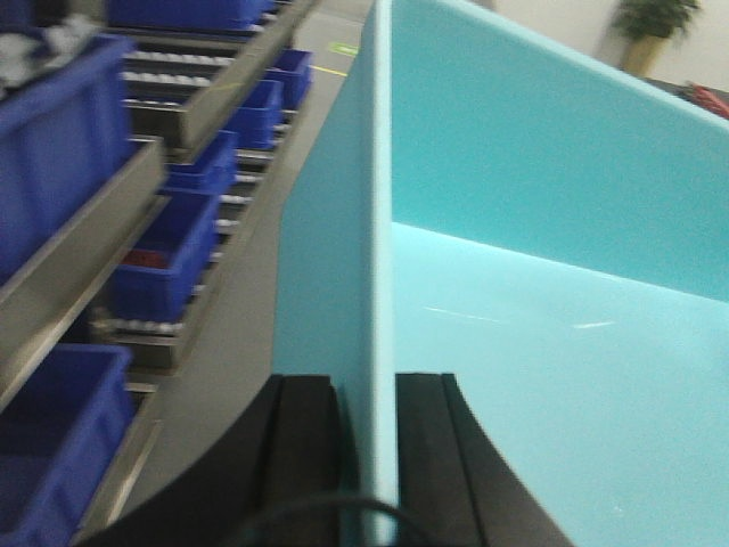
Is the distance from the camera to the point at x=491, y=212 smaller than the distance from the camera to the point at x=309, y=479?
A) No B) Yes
A

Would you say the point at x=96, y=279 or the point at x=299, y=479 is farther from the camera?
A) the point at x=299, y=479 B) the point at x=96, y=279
B

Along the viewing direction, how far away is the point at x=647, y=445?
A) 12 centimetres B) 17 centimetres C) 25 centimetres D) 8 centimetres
C

